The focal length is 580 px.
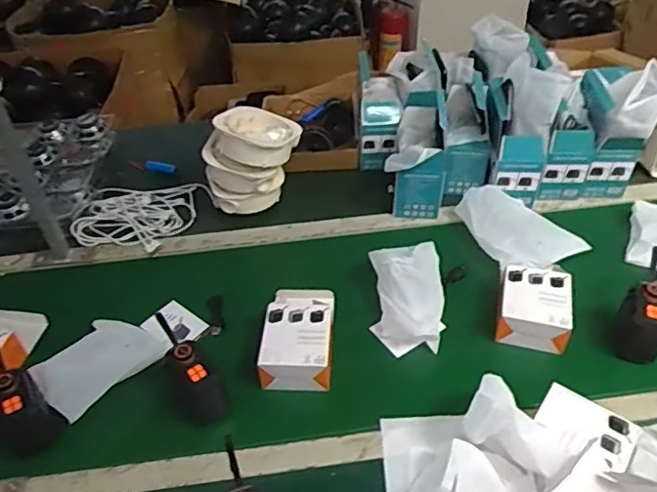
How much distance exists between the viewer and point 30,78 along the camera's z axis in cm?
183.3

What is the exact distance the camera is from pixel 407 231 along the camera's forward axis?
1101 mm

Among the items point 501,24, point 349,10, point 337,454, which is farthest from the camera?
point 349,10

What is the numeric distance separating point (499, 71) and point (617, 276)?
18.99 inches

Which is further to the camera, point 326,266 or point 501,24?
point 501,24

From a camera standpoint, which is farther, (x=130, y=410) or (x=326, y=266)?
(x=326, y=266)

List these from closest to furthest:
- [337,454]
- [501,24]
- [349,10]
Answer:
[337,454], [501,24], [349,10]

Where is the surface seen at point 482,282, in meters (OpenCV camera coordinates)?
(0.266, 0.063, 0.999)

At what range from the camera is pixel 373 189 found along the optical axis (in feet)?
3.960

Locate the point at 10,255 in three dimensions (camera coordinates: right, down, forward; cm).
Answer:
(-63.0, 1.8, 114.4)

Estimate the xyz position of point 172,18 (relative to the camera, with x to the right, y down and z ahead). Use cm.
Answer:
(-59.3, -86.8, 219.7)

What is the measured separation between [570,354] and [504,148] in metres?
0.391

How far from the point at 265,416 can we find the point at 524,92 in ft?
2.313

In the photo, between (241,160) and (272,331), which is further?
(241,160)

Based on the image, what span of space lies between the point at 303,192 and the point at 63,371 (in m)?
0.569

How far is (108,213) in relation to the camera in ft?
3.916

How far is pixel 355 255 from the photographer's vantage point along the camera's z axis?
106.2 centimetres

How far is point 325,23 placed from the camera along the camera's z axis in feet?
7.832

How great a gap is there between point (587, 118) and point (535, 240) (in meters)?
0.270

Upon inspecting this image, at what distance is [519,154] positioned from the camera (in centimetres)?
107.0

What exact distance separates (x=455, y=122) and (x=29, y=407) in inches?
35.47

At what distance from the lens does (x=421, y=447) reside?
78.1 centimetres

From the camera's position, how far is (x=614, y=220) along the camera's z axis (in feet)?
3.627
